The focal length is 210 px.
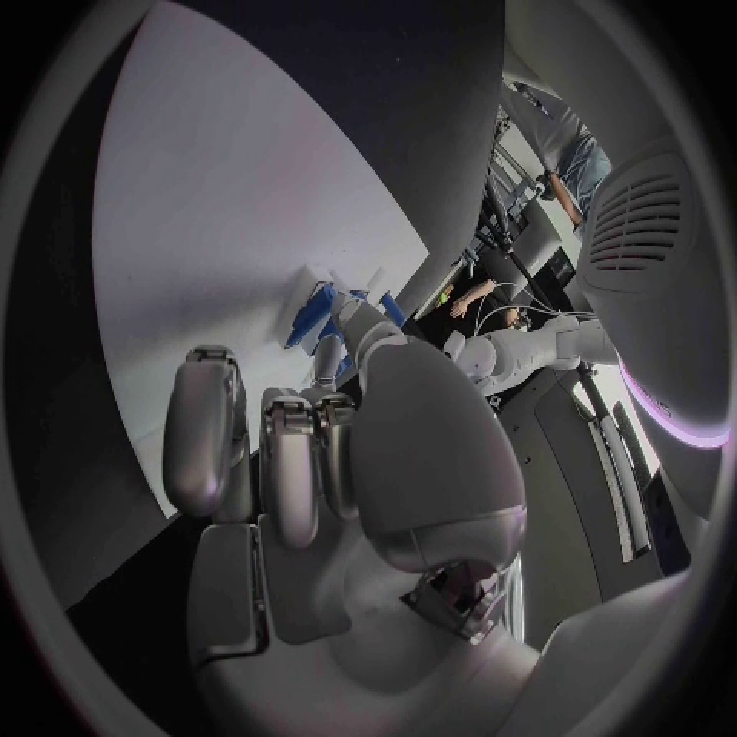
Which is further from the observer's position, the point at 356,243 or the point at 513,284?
the point at 513,284

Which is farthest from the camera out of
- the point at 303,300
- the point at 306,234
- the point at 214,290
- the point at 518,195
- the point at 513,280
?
the point at 513,280

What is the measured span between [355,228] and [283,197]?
0.225ft

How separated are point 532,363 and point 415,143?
0.504m

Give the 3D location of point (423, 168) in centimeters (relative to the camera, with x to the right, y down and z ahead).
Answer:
(5.0, -13.6, 14.0)

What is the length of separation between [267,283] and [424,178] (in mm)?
156

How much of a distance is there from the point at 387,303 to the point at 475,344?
0.872 feet

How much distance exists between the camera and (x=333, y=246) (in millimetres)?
134

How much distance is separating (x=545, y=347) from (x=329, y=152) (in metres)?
0.614

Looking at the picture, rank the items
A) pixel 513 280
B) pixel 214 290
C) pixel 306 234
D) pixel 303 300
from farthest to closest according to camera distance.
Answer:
pixel 513 280
pixel 303 300
pixel 306 234
pixel 214 290

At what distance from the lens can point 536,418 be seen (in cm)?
178.1

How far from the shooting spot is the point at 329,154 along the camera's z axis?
0.077 meters

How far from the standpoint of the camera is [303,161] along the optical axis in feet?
0.233

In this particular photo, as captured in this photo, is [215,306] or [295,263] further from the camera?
[295,263]

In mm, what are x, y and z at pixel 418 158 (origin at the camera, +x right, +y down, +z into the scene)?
(43, -132, 127)

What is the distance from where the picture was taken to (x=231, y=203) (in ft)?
0.199

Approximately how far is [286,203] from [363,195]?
0.186ft

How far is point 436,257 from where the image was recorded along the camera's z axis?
0.410 metres

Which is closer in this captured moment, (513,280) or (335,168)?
(335,168)

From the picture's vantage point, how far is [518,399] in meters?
2.250

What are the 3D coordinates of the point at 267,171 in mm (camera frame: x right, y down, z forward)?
(-39, -63, 63)

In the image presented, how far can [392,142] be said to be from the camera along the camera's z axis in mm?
98

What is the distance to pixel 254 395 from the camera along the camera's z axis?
192mm
